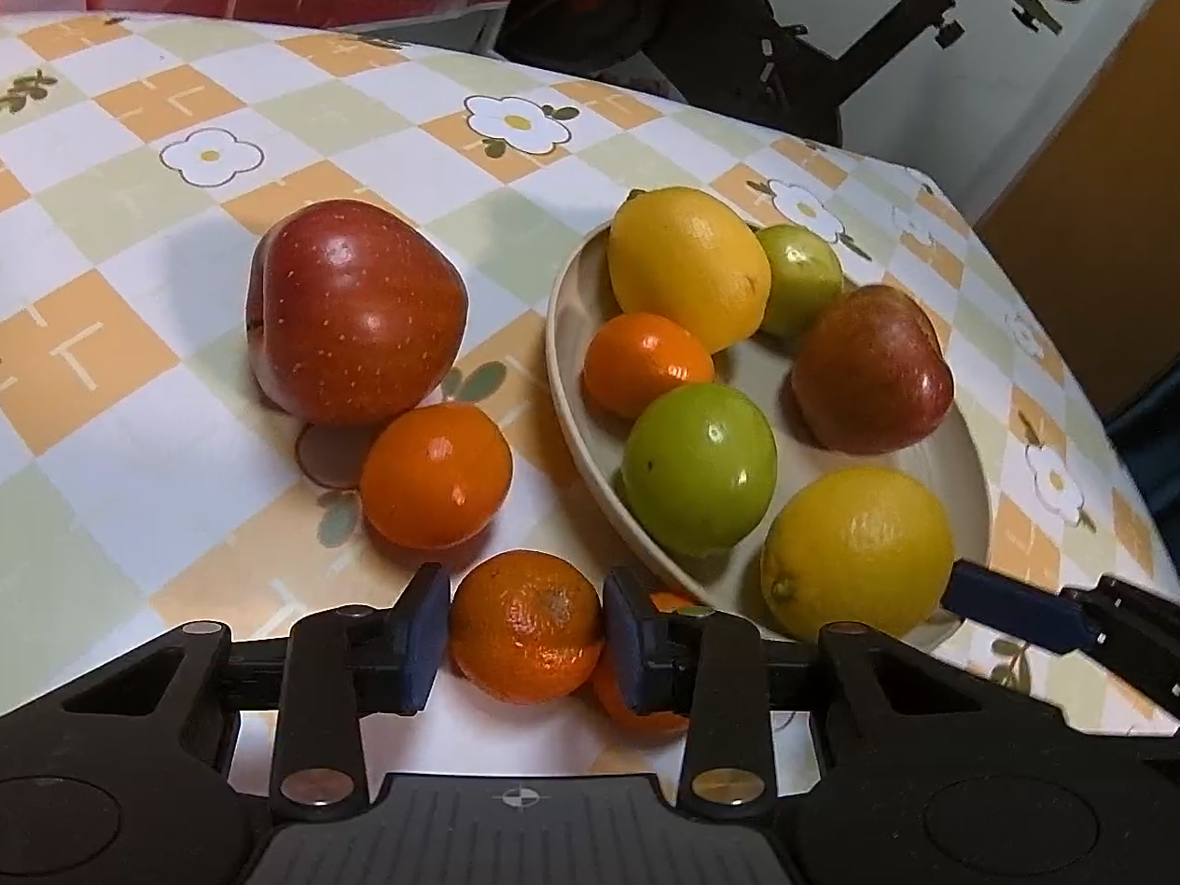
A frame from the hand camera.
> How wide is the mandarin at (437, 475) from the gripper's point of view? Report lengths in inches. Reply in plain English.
The mandarin at (437, 475) measures 1.7 in across.
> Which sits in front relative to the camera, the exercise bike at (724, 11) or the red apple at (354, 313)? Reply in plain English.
Depth-wise, of the exercise bike at (724, 11) and the red apple at (354, 313), the nearer is the red apple.
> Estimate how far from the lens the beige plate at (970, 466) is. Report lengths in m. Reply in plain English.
The beige plate at (970, 466) has a depth from the camera of 0.250 m.
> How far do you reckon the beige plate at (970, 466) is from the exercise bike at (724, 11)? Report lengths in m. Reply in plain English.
The actual distance between the beige plate at (970, 466) and the exercise bike at (724, 11) is close to 1.069 m.
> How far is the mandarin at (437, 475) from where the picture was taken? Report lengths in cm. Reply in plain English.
From the lens, the mandarin at (437, 475) is about 16.9 cm away.
